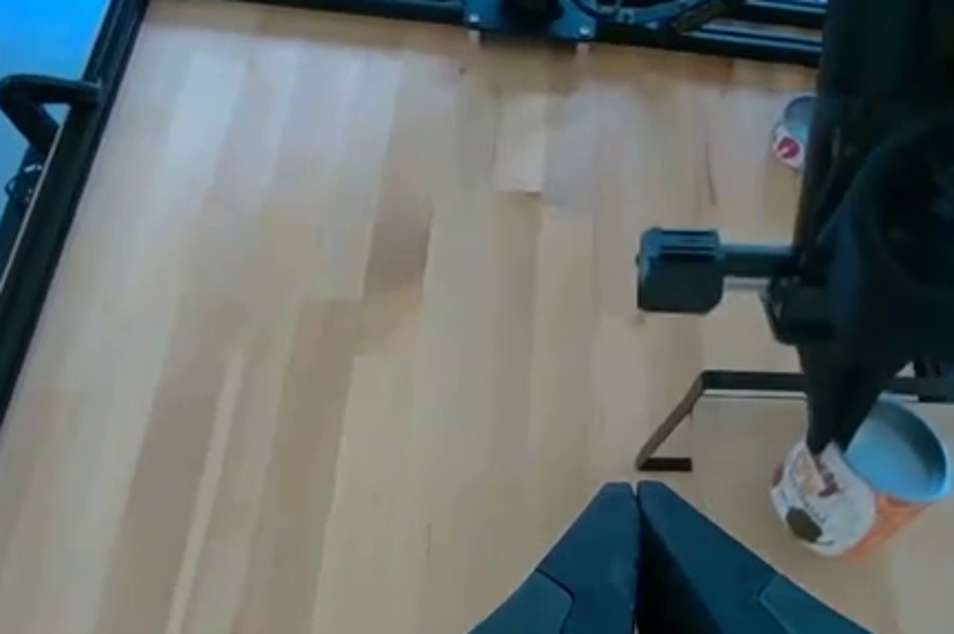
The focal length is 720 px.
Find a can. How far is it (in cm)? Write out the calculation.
Pixel: (849, 494)
Edge pixels: (792, 527), (931, 425)
Size in the image = sqrt((931 - 792)**2 + (527 - 425)**2) = 172 px
Actual size ~ 8.9 cm
Depth = focal length * actual size / size in the image = 720 * 8.9 / 172 = 37.3 cm
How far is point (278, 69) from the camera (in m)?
0.658
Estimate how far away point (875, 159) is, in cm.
24.1
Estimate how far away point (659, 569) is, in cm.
8.4
